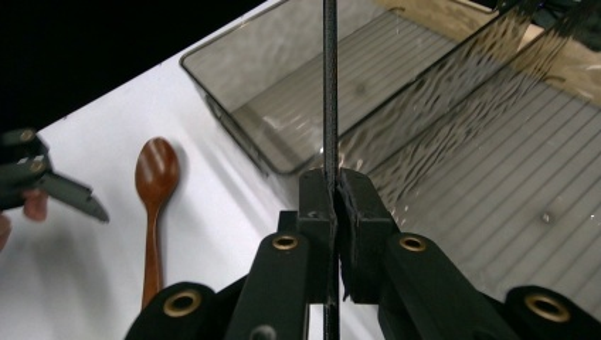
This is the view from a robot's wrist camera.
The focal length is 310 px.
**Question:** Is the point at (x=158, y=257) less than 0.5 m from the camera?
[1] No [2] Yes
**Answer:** 2

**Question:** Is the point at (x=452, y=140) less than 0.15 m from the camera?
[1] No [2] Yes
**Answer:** 1

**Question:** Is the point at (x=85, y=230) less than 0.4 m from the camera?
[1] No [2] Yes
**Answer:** 2

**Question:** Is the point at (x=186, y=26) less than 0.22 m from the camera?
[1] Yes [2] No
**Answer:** 2

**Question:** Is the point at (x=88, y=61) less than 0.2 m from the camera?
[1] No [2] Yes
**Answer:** 1

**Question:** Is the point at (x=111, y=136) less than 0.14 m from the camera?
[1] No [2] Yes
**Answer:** 1

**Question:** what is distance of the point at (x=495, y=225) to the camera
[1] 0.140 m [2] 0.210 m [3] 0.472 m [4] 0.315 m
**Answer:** 2

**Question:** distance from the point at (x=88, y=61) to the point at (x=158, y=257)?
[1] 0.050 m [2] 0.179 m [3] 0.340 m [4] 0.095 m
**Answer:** 3

